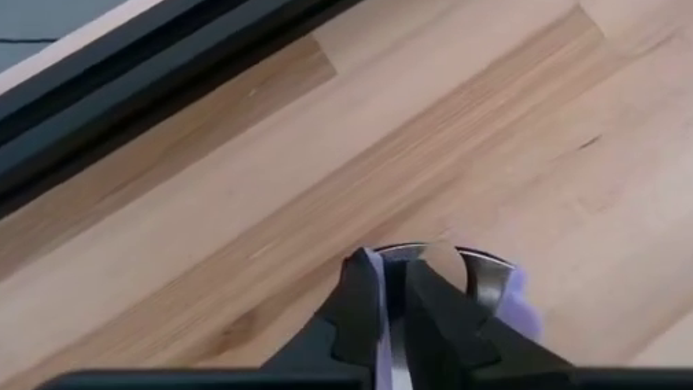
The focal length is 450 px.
- measured depth of the point at (567, 92): 12.4 cm
- the point at (546, 291) camera distance: 12.0 cm
- the point at (449, 249) distance from lens: 12.1 cm
